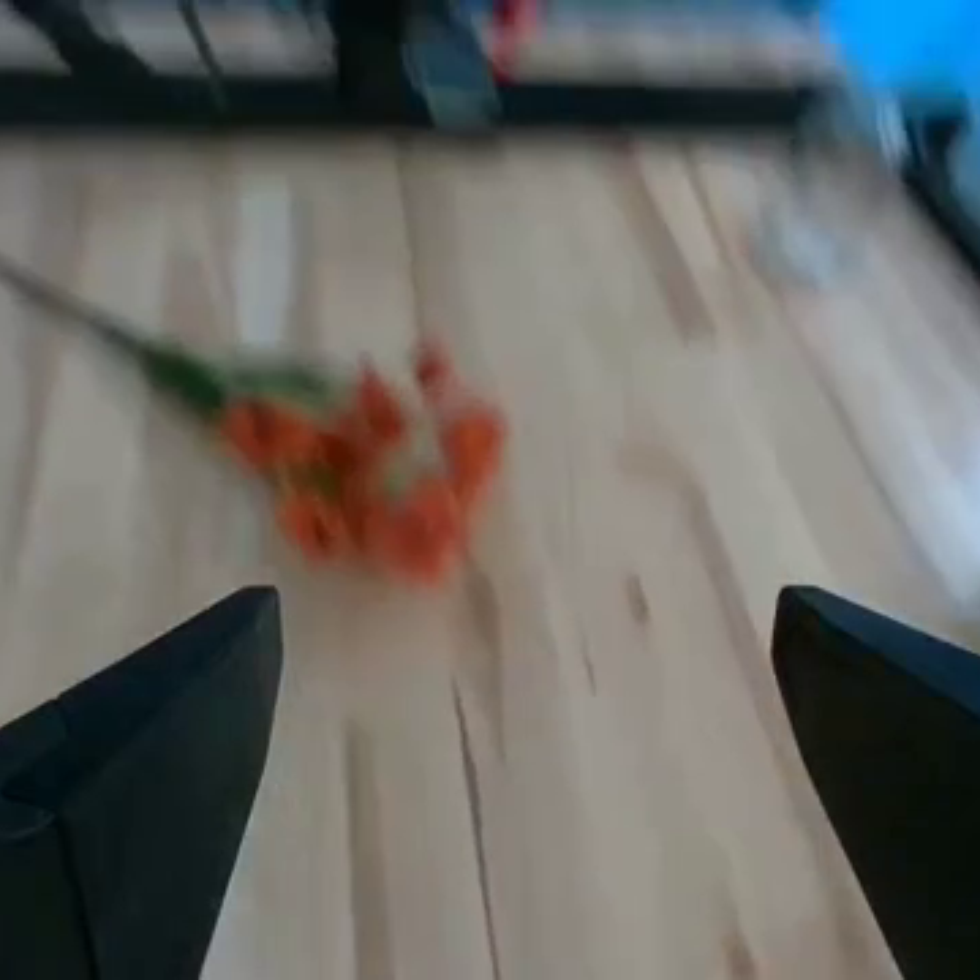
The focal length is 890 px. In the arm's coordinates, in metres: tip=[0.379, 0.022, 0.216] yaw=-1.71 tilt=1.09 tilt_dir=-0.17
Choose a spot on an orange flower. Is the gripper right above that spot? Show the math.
Orange flower: pixel (368, 477)
Where the gripper would land: below the picture
Error right in the picture ≈ -0.041 m
Error up in the picture ≈ 0.189 m
Picture right, in the arm's axes = (cos(yaw), sin(yaw)) = (cos(-1.71), sin(-1.71)) = (-0.139, -0.990)
Picture up, in the arm's axes = (-sin(yaw), cos(yaw)) = (0.990, -0.139)
Move = error right * picture right + error up * picture up = -0.041 * (-0.139, -0.990) + 0.189 * (0.990, -0.139) = (0.193, 0.014) m
New position = tip + move = (0.379, 0.022) + (0.193, 0.014) = (0.572, 0.036) m
Distance to move = sqrt(0.193^2 + 0.014^2) = 0.194 m
Lined up (within 0.02 m)? 0.194 >= 0.02, so no
